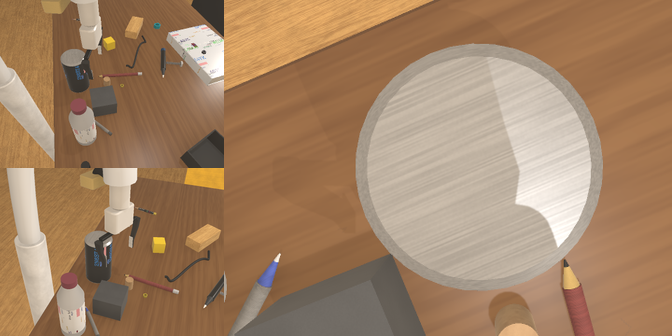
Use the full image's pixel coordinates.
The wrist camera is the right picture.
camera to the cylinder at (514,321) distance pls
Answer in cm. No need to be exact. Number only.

23

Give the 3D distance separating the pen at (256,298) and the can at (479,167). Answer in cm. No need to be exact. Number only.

17

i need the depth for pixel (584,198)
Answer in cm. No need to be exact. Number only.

13

